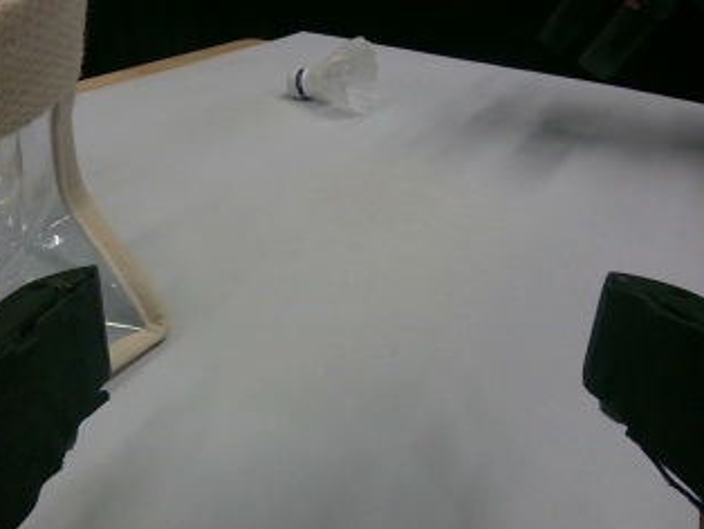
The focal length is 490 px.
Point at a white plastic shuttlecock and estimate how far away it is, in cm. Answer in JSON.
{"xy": [335, 84], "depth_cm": 44.2}
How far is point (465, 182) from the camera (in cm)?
33.0
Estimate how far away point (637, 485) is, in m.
0.16
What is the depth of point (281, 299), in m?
0.23
